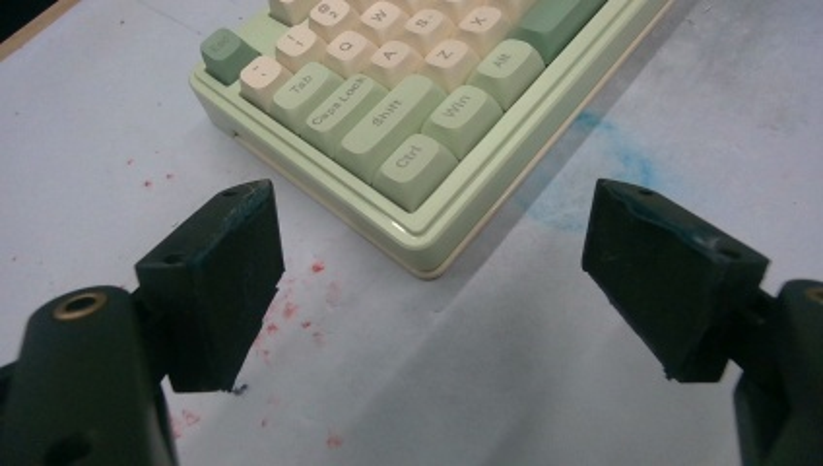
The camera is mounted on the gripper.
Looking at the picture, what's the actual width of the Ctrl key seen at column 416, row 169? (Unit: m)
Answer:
0.022 meters
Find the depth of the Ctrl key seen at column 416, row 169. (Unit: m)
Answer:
0.126 meters
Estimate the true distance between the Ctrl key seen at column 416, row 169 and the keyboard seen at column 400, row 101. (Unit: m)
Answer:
0.029 meters
